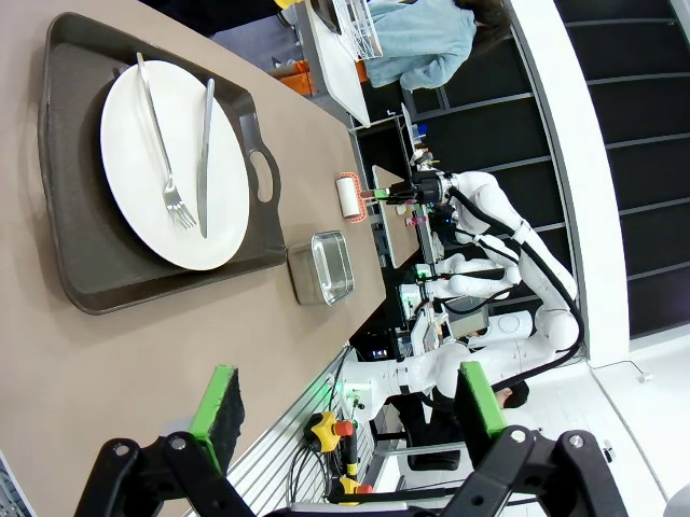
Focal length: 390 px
**Question:** The plate at x=161, y=173 vs the surface at x=633, y=352, which is nearer the lens?
**Answer:** The plate at x=161, y=173 is closest.

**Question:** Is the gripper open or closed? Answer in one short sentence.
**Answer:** The gripper is open.

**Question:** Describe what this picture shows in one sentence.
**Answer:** A sideways view from a gripper shows a tan table with a white plate, fork and knife on a dark tray, a small metal container and a white roller, with white robot arms and people in the background.

